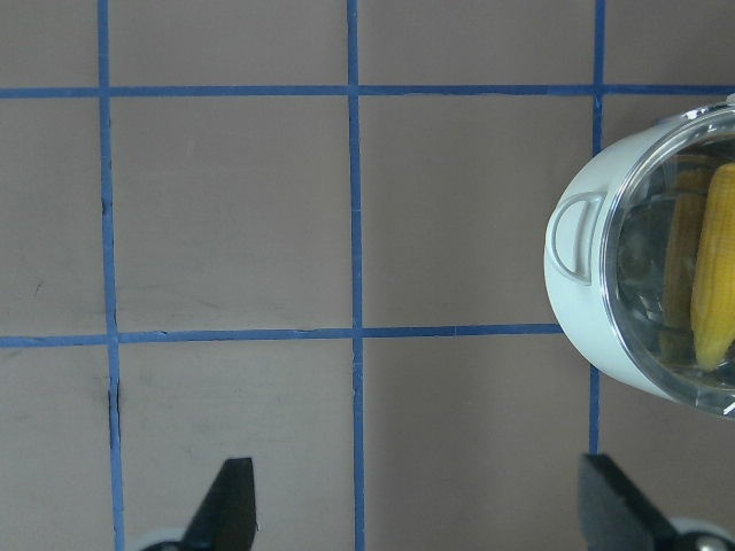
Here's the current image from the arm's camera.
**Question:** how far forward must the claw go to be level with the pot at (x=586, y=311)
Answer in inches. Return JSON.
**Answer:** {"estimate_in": 10.8}

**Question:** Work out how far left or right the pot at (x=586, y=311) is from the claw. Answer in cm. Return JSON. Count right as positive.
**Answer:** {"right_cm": 16.3}

